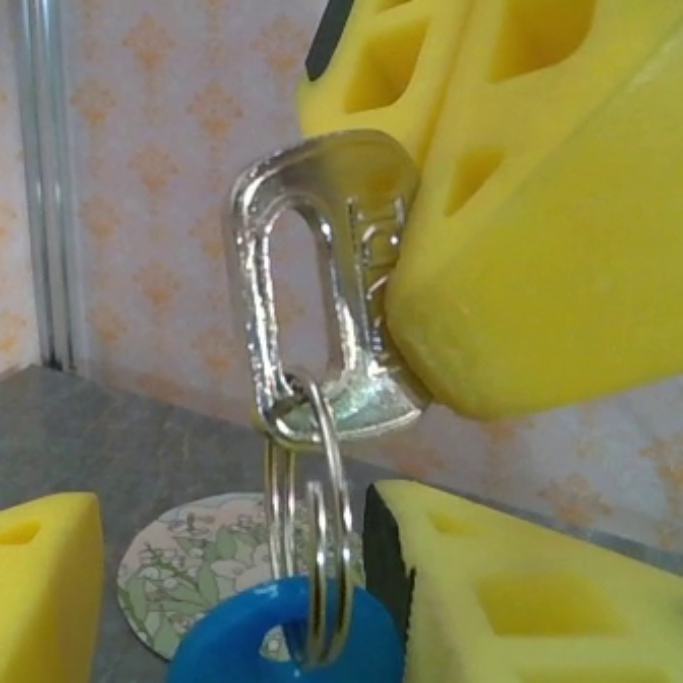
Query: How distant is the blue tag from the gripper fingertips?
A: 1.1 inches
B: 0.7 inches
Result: B
